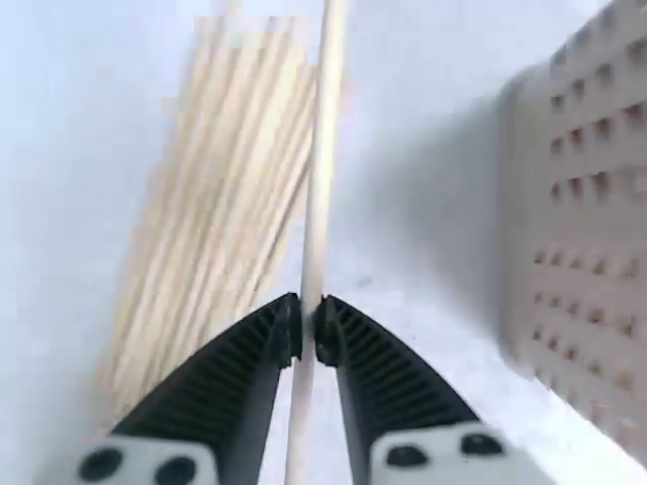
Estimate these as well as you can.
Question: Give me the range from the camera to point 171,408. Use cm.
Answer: Roughly 8.9cm

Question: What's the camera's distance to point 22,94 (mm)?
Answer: Roughly 239mm

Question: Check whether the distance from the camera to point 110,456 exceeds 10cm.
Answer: No

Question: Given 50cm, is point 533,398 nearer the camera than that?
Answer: Yes

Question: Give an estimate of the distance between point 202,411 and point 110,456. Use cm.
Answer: Roughly 1.8cm

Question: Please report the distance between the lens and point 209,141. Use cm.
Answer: Roughly 22.9cm

